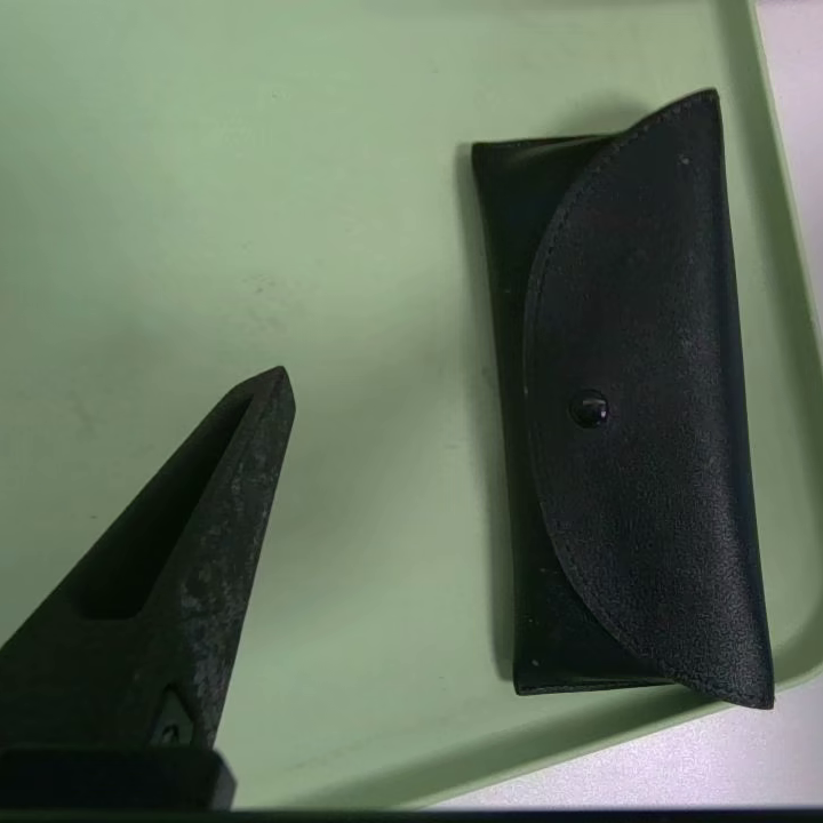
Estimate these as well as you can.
### The green tray at pixel x=64, y=229 is fixed in place; which horizontal direction should the long black pouch be shifted to reach it?
left

### Does the long black pouch come in wider than 0.1 m?
no

### To place the long black pouch at the green tray at pixel x=64, y=229, would a person move it down or up in the picture?
up

